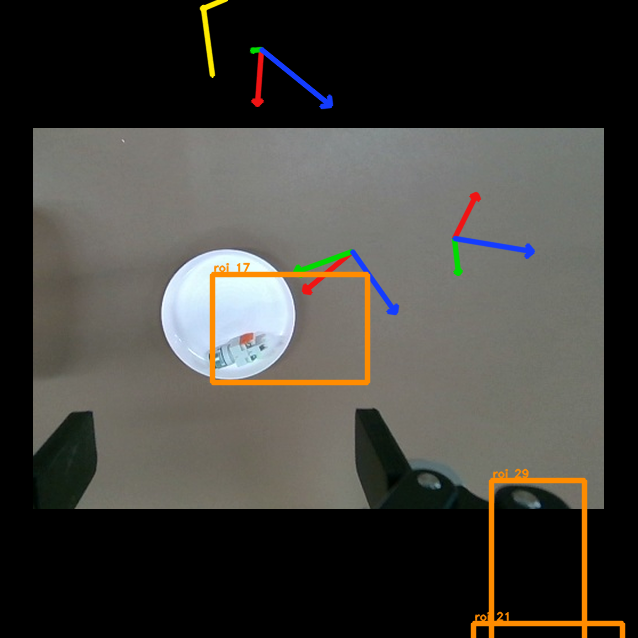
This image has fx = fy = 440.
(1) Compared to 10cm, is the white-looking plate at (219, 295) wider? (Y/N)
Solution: Y.
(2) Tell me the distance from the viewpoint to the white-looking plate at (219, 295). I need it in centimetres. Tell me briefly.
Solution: It's about 61cm away.
